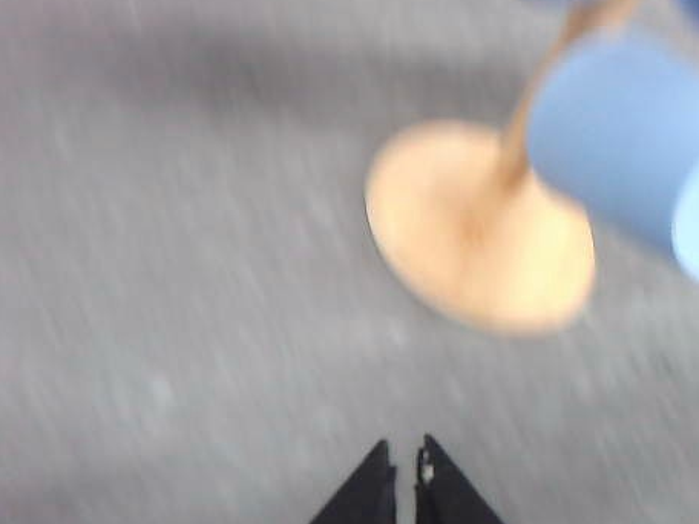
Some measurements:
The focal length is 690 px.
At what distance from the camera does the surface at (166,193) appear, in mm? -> 403 mm
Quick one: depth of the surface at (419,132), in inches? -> 19.5 in
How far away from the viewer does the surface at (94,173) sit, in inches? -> 15.7 in
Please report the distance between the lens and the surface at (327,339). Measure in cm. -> 36.7 cm
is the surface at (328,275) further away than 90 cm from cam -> no
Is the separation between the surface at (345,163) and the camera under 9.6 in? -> no
